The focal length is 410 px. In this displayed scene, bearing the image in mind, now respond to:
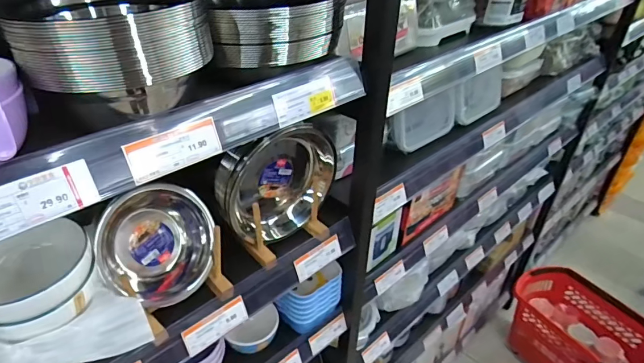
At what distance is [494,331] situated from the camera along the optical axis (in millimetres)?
1928

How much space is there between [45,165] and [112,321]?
185mm

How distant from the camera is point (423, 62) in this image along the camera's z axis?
811 mm

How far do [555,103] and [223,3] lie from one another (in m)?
1.20

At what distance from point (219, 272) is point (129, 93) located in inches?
11.27

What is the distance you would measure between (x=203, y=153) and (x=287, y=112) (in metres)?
0.12

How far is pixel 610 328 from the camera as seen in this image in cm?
177.2

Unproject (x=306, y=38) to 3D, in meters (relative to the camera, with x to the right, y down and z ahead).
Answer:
(-0.021, -0.173, 0.499)

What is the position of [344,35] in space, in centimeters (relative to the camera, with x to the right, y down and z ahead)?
(3.2, -22.7, 65.0)

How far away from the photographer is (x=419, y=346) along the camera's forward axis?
1409mm

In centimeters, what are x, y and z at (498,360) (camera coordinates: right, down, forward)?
(74.7, 77.1, 184.4)

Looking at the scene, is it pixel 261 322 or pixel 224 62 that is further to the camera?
pixel 261 322

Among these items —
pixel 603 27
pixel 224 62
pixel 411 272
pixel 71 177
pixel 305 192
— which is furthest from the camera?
pixel 603 27

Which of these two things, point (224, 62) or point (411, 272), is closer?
point (224, 62)

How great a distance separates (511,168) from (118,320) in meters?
1.22

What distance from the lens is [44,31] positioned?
12.40 inches

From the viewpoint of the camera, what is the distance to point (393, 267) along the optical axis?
92.6 cm

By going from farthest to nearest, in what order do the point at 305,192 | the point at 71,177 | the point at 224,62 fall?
the point at 305,192
the point at 224,62
the point at 71,177

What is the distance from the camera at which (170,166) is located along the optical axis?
1.242 ft

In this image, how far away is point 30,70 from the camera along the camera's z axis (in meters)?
0.32

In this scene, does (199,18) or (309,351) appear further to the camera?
(309,351)

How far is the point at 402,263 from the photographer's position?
93.6cm

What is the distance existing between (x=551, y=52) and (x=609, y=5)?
30.6 centimetres
